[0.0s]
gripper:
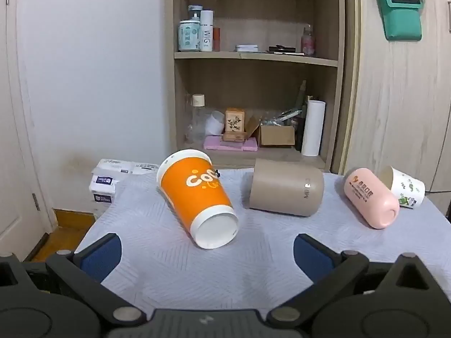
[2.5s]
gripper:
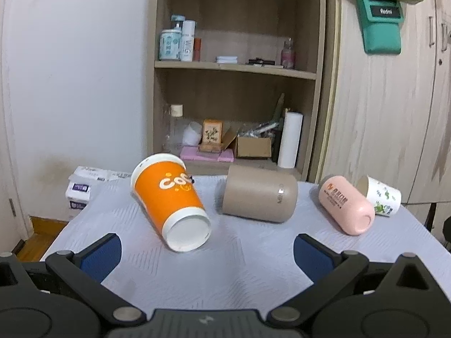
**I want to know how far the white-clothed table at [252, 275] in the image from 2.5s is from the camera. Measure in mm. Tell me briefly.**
Looks like 282 mm.

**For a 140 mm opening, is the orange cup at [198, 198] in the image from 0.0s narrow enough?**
yes

